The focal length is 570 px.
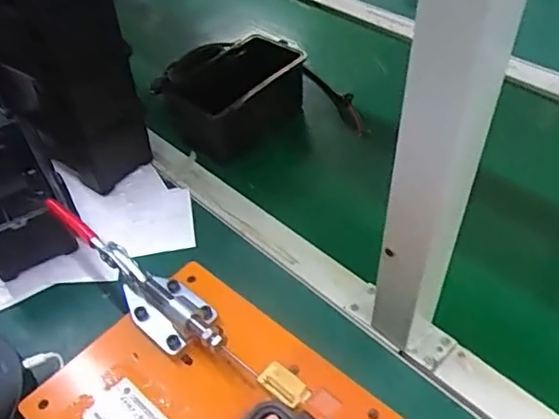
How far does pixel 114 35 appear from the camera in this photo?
54.9 cm

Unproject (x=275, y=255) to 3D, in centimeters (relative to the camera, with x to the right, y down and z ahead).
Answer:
(-0.5, 4.8, 59.6)

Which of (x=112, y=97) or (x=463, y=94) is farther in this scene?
(x=112, y=97)

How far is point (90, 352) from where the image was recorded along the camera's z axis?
439 mm

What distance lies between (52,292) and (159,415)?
23.3 centimetres

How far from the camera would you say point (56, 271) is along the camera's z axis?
0.58 meters

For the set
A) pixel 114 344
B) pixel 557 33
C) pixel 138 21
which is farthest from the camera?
pixel 138 21

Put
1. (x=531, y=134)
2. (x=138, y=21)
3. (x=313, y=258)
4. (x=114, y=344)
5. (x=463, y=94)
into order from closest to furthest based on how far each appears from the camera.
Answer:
1. (x=463, y=94)
2. (x=114, y=344)
3. (x=313, y=258)
4. (x=531, y=134)
5. (x=138, y=21)

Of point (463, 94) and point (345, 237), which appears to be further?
point (345, 237)

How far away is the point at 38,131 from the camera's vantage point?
629 millimetres

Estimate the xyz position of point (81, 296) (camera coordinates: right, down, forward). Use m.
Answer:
(-0.201, 0.089, 0.572)

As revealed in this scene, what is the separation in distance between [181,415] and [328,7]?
2.368 ft

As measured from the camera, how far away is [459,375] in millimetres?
502

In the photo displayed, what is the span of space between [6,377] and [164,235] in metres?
0.20

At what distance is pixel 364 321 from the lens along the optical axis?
0.54 metres

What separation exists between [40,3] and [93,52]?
0.07 meters

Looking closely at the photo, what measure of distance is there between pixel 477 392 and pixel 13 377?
40.8cm

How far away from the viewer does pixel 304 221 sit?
0.83m

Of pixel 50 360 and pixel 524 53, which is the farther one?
pixel 524 53

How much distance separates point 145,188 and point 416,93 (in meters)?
0.41

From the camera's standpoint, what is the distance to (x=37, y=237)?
1.922 ft

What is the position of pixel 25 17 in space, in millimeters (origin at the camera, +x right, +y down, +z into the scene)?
(-226, -171, 500)

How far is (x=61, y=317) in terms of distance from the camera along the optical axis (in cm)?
56.0
